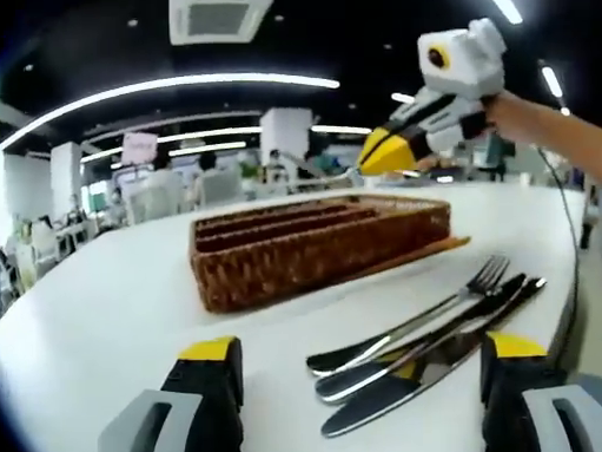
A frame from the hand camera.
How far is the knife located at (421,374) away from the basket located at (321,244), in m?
about 0.145 metres
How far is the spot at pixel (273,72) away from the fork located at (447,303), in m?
about 3.806 metres
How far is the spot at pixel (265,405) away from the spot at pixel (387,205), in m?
about 0.412 metres
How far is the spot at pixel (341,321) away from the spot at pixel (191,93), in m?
about 4.705 metres
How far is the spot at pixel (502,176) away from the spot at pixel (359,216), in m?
about 1.759 metres
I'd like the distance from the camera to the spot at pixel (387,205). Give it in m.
about 0.448 metres
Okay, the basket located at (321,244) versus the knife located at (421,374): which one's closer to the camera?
the knife
